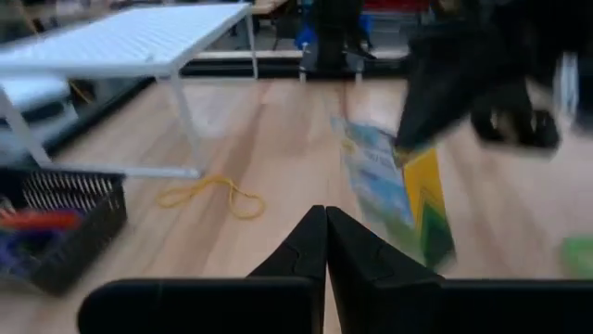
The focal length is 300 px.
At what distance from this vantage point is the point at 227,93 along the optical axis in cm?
56.0

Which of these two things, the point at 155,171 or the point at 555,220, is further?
the point at 155,171

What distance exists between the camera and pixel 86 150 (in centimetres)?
42.0

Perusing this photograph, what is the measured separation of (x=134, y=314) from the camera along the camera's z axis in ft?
0.12

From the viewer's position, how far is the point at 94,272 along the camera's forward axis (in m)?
0.26

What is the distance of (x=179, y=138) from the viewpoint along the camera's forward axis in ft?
1.42

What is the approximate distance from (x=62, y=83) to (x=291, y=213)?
1527 mm

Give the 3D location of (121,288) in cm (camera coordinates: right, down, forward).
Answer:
(-2.1, 1.4, 3.5)

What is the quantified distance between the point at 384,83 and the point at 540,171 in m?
0.29

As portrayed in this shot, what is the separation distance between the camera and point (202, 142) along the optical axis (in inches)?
16.69

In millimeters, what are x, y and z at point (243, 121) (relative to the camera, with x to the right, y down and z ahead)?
(-87, -76, 469)

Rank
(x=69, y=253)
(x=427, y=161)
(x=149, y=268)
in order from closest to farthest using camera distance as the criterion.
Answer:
(x=427, y=161) < (x=69, y=253) < (x=149, y=268)

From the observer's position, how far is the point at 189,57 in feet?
1.04

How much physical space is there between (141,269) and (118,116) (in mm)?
344

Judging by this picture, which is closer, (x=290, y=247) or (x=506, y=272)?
(x=290, y=247)

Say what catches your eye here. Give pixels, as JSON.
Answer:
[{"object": "yellow rubber band", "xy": [217, 179]}]

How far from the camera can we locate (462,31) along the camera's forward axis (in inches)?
6.79

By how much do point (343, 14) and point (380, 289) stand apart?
546 mm
